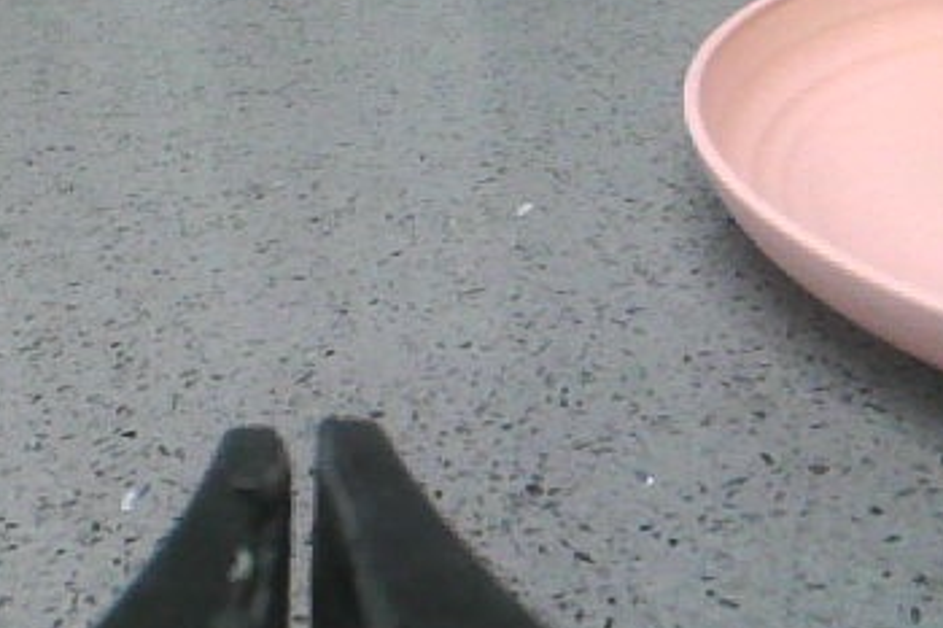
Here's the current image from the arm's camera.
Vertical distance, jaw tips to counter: 6.4 cm
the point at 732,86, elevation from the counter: 2.1 cm
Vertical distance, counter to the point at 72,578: 0.0 cm
